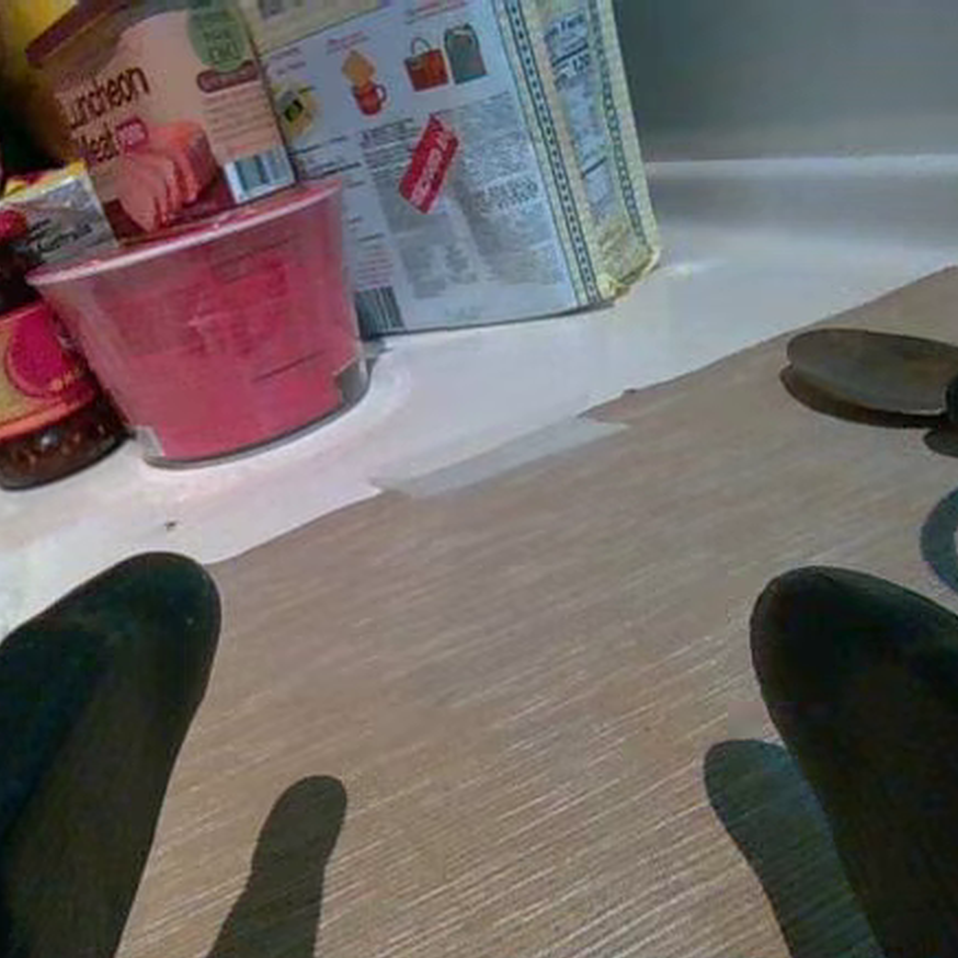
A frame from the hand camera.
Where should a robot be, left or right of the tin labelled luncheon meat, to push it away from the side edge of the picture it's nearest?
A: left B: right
A
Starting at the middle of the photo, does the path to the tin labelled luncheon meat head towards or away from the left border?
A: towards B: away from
A
